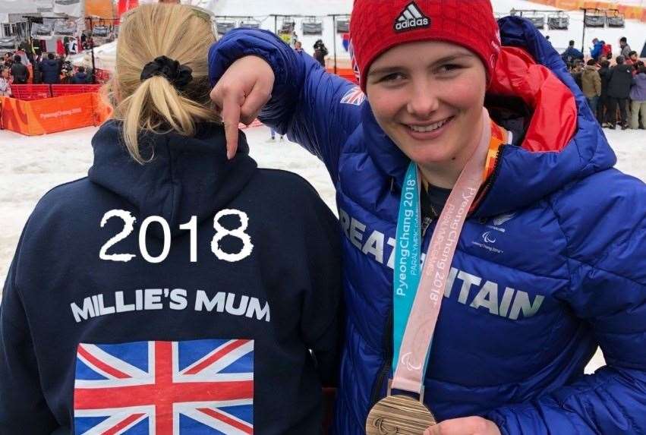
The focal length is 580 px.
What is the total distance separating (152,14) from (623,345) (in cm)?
125

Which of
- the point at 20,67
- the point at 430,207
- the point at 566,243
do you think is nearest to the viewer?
the point at 566,243

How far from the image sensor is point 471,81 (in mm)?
1187

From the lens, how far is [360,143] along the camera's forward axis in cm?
152

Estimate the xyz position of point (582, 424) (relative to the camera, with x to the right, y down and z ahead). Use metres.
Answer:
(0.55, 0.44, 1.22)

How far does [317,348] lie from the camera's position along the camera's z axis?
1.42 m

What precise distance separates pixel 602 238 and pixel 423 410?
0.51 meters

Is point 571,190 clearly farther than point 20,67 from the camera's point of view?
No

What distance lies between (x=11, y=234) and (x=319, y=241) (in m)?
5.49

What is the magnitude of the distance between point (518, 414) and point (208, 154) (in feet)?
2.84

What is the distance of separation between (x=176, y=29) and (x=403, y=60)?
52 centimetres

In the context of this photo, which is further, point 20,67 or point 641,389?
point 20,67

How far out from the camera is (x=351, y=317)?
1.47m

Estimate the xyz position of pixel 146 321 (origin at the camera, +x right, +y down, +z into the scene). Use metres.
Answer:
(-0.36, 0.21, 1.18)

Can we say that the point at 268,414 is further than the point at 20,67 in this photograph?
No

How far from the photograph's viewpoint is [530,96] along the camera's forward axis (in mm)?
1348

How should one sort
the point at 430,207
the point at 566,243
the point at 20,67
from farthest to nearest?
1. the point at 20,67
2. the point at 430,207
3. the point at 566,243

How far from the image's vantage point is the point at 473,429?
3.94 feet

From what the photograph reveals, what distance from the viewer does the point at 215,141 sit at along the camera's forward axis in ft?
4.01

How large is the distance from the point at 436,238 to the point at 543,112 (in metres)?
0.35

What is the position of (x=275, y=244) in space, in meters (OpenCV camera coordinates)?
(-0.10, 0.06, 1.22)

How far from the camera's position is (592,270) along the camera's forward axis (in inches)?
44.6

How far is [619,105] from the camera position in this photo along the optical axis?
1216 cm
